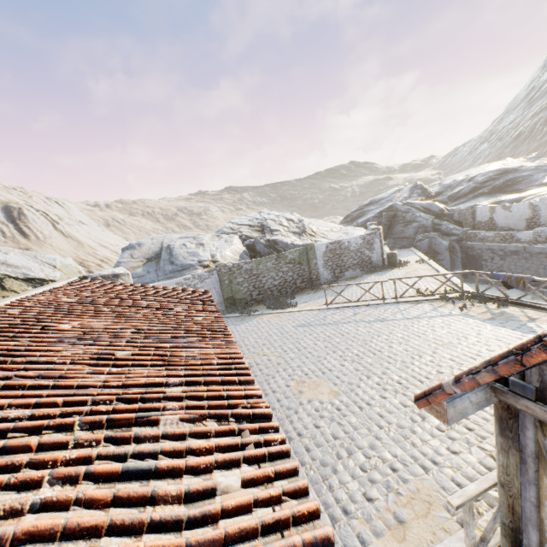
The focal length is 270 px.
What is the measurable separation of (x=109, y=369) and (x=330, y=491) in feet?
15.0

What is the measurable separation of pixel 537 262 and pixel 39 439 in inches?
1054

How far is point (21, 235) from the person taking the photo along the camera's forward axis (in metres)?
32.3

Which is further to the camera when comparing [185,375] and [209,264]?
[209,264]

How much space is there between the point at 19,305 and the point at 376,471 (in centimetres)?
768

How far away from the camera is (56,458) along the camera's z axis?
2.02 metres

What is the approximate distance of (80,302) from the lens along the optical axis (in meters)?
6.15

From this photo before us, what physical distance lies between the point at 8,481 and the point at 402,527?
5293mm

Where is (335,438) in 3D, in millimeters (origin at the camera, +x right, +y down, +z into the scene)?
(1429, 3795, 6309)

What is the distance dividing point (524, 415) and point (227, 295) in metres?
16.1

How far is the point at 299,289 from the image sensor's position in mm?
19469

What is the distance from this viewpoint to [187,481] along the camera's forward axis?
6.57 ft

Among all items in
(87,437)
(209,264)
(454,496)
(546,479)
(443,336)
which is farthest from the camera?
(209,264)

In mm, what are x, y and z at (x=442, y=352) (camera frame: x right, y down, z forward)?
(5439, 2547, 8812)

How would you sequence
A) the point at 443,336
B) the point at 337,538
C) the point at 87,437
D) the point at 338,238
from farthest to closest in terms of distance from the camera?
the point at 338,238, the point at 443,336, the point at 337,538, the point at 87,437

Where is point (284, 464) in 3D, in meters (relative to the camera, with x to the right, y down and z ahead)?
(0.09, 1.55, 2.21)

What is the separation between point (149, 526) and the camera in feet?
5.35

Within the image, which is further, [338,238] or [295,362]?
[338,238]

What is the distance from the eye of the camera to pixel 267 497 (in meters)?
1.92

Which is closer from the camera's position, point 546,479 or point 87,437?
point 87,437

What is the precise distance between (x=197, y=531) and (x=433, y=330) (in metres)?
10.9

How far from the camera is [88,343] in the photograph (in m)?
4.04

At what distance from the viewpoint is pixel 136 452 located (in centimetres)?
218
